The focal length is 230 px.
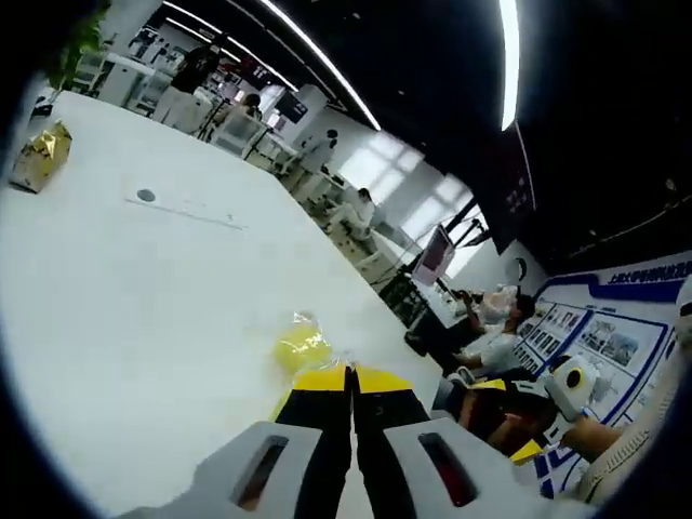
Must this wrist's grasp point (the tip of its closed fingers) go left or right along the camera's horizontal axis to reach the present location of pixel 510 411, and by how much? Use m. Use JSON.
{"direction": "right", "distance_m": 0.212}

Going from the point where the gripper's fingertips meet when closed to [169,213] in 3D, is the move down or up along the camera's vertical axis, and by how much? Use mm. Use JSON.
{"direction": "up", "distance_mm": 134}

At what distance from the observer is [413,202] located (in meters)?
4.840

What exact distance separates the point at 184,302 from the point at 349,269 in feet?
2.008

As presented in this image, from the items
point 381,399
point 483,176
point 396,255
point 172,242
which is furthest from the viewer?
point 396,255

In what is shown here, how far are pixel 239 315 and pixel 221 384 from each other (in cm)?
11.8

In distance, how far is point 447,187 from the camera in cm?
460.7

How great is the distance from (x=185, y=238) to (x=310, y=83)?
6989mm

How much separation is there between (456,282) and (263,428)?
4.778 m

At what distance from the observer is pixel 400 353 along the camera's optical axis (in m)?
0.559

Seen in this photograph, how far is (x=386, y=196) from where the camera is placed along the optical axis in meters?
5.058

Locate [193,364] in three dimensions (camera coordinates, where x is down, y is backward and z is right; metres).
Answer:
(0.110, -0.180, -0.165)

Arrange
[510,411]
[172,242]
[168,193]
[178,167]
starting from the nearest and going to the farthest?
[510,411], [172,242], [168,193], [178,167]

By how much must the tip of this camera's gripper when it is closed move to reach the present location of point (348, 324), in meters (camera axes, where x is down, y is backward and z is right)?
(0.094, -0.371, -0.002)

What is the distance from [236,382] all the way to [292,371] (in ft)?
0.258

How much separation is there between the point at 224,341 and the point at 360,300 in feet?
1.511

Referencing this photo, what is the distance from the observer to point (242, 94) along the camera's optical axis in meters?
2.345

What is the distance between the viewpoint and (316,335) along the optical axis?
319 mm

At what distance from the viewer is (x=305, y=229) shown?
80.1 centimetres

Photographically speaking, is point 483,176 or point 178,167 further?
point 483,176

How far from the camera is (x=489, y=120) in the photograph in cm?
230.8

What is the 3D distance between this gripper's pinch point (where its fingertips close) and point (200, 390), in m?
0.172

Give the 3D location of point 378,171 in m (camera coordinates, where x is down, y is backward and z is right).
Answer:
(-2.112, -5.183, 0.678)

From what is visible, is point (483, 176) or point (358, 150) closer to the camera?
point (483, 176)

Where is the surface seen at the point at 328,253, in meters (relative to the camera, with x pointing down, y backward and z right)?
(-0.021, -0.775, -0.076)

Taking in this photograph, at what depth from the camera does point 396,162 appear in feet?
16.593

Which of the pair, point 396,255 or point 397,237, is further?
point 397,237
